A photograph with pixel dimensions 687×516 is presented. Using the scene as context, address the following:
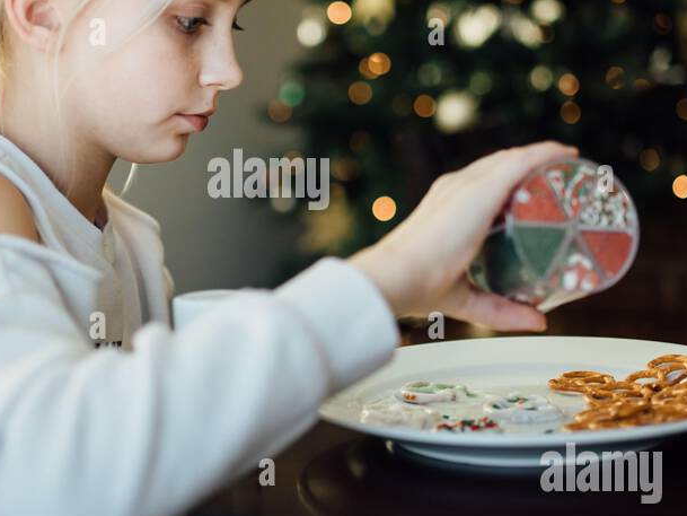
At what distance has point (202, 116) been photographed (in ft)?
3.55

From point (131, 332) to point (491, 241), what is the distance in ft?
1.77

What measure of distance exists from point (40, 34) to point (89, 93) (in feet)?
0.23

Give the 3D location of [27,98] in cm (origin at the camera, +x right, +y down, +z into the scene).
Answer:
(-28, -14, 105)

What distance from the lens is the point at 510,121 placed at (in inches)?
124

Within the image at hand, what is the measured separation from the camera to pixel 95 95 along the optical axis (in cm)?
103

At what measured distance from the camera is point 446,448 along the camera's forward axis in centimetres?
72

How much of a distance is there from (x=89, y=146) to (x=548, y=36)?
2302 mm

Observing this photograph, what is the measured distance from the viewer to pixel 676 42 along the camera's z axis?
342 centimetres

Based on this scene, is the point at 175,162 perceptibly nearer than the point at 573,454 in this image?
No

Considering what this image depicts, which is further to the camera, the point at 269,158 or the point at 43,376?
the point at 269,158

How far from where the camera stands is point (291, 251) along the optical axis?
369cm

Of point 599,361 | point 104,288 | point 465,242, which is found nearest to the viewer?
point 465,242

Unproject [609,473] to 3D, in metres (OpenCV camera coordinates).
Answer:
(0.15, 0.12, 0.69)

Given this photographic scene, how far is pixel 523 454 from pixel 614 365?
224 millimetres

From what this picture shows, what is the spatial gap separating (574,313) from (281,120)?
6.78ft

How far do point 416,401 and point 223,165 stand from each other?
101 inches

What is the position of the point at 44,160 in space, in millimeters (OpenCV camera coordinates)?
(-268, -87, 1053)

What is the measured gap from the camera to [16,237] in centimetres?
75

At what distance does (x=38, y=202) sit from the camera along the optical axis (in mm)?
929

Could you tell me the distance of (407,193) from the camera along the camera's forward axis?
303cm

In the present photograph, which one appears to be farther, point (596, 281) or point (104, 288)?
point (104, 288)

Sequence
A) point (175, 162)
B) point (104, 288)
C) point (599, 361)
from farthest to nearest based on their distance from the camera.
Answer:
point (175, 162) → point (104, 288) → point (599, 361)
